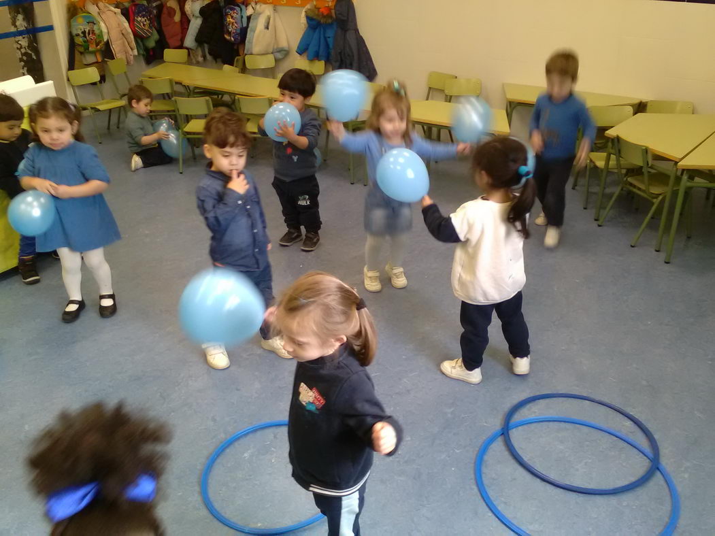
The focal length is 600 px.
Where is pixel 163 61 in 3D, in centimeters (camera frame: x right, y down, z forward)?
(-252, -268, 781)

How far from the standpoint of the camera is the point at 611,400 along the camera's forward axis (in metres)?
2.67

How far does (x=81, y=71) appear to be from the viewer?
6305mm

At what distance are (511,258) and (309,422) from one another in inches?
47.0

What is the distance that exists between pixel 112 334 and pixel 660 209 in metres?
3.86

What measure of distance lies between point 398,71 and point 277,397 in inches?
176

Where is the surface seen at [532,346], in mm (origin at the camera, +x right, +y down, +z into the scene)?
(879, 395, 3021)

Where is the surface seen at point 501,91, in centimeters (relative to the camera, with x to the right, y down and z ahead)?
(136, -167, 568)

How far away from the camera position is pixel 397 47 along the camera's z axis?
6.13 metres

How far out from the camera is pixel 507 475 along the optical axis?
2297 millimetres

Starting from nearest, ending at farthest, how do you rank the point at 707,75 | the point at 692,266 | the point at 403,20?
1. the point at 692,266
2. the point at 707,75
3. the point at 403,20

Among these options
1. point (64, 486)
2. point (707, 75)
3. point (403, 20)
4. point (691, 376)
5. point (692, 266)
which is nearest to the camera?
point (64, 486)

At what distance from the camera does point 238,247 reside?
2.56 meters

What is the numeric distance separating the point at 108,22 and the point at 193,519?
6.38 m

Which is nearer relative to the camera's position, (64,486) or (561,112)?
(64,486)

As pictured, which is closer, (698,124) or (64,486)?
(64,486)

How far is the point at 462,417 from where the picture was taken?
2.57 meters

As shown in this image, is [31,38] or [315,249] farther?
[31,38]

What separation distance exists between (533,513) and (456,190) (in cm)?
319

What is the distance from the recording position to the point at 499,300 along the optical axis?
246 centimetres

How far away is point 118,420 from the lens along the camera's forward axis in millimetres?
1119

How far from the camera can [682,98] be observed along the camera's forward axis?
15.8 feet

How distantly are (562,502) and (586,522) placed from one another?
0.34ft
